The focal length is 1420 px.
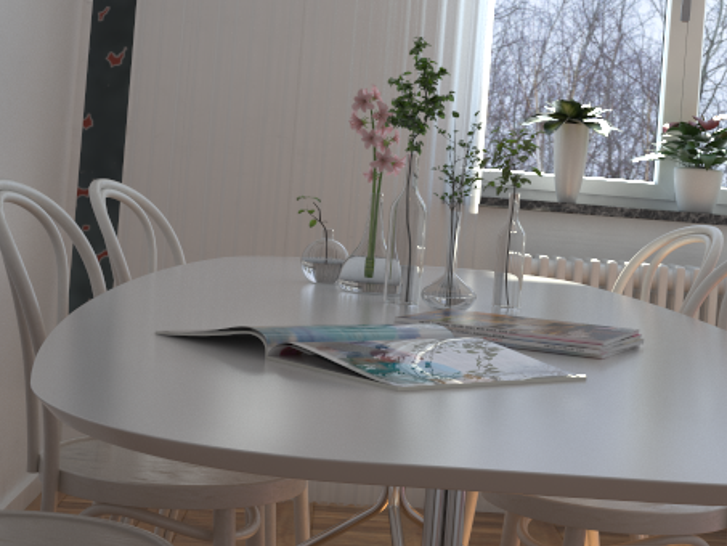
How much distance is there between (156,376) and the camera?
130 centimetres

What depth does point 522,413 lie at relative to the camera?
123cm

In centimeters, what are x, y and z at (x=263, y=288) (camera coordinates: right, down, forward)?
(-16, 2, 233)

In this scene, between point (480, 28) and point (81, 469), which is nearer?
point (81, 469)

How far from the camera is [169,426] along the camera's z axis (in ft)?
3.48

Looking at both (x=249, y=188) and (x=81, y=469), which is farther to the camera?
(x=249, y=188)

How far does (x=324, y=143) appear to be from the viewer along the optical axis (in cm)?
416

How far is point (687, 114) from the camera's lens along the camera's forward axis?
4.45m

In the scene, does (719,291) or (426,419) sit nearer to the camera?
(426,419)

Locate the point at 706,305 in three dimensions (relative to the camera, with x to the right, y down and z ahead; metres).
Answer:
(0.99, 0.10, 4.09)

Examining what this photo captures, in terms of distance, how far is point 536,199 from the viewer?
440cm

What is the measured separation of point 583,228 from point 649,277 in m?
1.24

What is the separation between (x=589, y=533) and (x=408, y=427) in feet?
6.77

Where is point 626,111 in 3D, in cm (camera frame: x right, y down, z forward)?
(84, -51, 448)

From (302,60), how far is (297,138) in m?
0.23

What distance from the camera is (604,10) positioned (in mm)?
4460

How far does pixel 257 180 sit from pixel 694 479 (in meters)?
3.25

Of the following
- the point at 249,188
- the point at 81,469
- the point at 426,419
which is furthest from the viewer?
the point at 249,188

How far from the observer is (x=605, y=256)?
4.26 metres

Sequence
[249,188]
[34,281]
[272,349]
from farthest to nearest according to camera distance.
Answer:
[249,188], [34,281], [272,349]

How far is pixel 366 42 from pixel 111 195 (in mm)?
1447

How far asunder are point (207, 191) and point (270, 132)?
25 centimetres

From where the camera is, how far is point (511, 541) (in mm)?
2369
